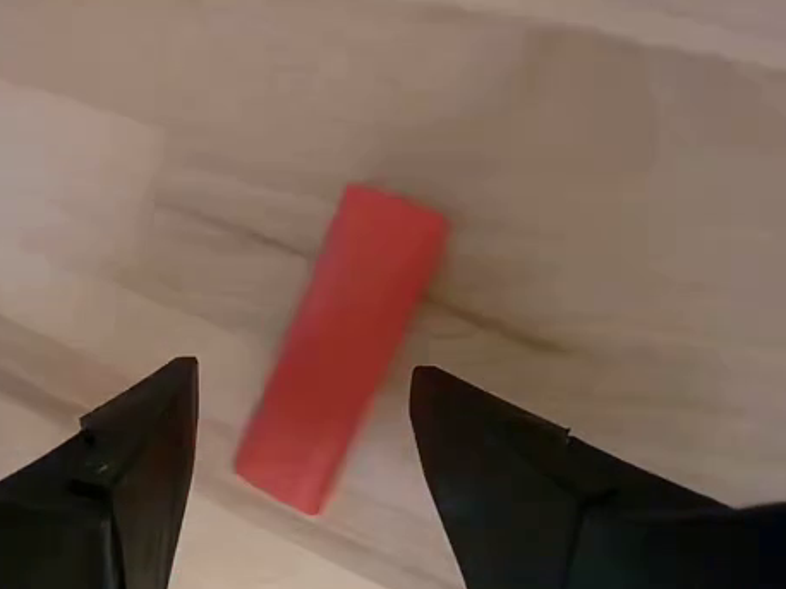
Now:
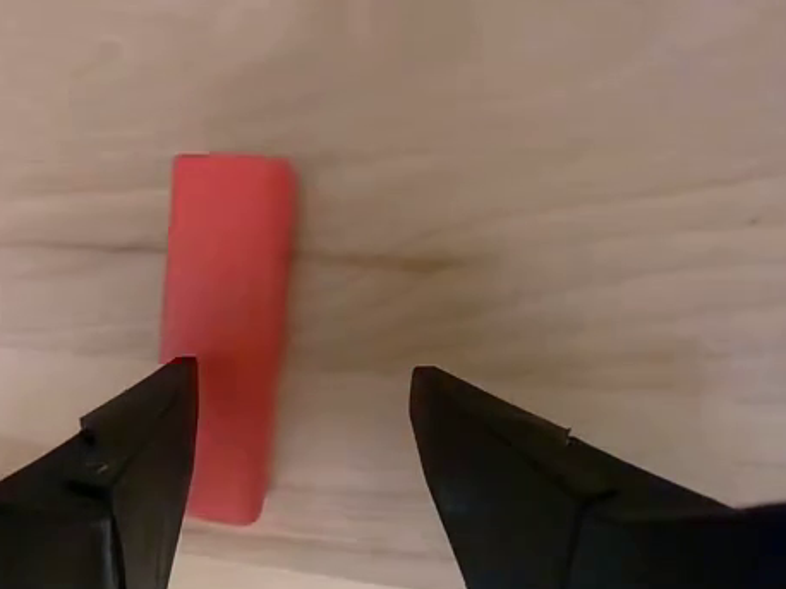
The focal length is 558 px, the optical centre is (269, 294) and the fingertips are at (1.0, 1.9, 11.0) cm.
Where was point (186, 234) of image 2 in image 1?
[339, 254]
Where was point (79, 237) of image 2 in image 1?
[233, 219]
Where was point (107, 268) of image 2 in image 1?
[247, 252]
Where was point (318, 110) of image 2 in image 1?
[485, 176]
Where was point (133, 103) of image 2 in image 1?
[318, 119]
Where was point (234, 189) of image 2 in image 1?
[391, 225]
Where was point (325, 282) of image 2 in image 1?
[442, 328]
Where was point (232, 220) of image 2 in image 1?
[384, 255]
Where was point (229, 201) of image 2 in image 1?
[386, 238]
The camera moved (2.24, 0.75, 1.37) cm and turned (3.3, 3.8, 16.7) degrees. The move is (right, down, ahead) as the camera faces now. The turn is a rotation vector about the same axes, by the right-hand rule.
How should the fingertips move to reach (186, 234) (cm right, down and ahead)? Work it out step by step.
In image 1: (339, 254)
Lens distortion: small
With the camera's turn undone = (339, 254) rotated by (-3.3, -3.8, -16.7) degrees = (292, 273)
Shift in x = 292 − 186 = 106 px
Pixels from centre = 292 − 269 = 23 px
Depth = (focal length × move right − pixels from centre × move ahead) / shift = (558 × 2.24 − 23 × 1.37) / 106 = (1249.92 − 31.51) / 106 = 1218.41 / 106 = 11.5 cm
Right of the camera = (x − centre x) × depth / focal length = (186 − 269) × 11.5 / 558 = -1.7 cm
Down from the camera = (y − centre y) × depth / focal length = (234 − 294) × 11.5 / 558 = -1.2 cm
From the fingertips = (right, down, depth) − fingertips = (-1.7, -1.2, 11.5) − (1.0, 1.9, 11.0) = (-2.7, -3.1, 0.5) cm
Between the fingers? no
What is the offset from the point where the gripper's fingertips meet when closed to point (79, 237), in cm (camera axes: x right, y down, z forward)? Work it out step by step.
In image 1: (233, 219)
Lens distortion: small
With the camera's turn undone = (233, 219) rotated by (-3.3, -3.8, -16.7) degrees = (181, 269)
Shift in x = 181 − 79 = 102 px
Pixels from centre = 181 − 269 = -88 px
Depth = (focal length × move right − pixels from centre × move ahead) / shift = (558 × 2.24 − (-88) × 1.37) / 102 = (1249.92 − (-120.56)) / 102 = 1370.48 / 102 = 13.4 cm
Right of the camera = (x − centre x) × depth / focal length = (79 − 269) × 13.4 / 558 = -4.6 cm
Down from the camera = (y − centre y) × depth / focal length = (237 − 294) × 13.4 / 558 = -1.4 cm
From the fingertips = (right, down, depth) − fingertips = (-4.6, -1.4, 13.4) − (1.0, 1.9, 11.0) = (-5.6, -3.3, 2.4) cm
Between the fingers? no
